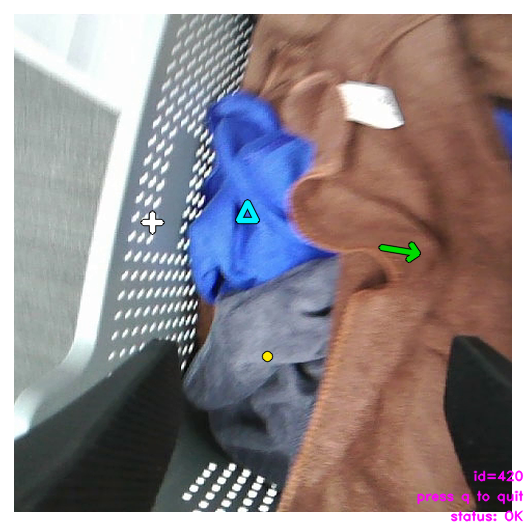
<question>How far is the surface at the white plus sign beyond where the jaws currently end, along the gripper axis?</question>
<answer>About 167 mm along the axis.</answer>
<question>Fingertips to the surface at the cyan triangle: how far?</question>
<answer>The surface at the cyan triangle is 200 mm away.</answer>
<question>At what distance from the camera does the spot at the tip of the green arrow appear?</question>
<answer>Its depth is about 257 mm.</answer>
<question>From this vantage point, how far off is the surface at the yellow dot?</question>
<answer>It's about 290 mm away.</answer>
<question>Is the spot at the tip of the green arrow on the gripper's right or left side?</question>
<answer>Going by the photo, right.</answer>
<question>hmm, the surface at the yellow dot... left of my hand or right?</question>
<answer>That's left.</answer>
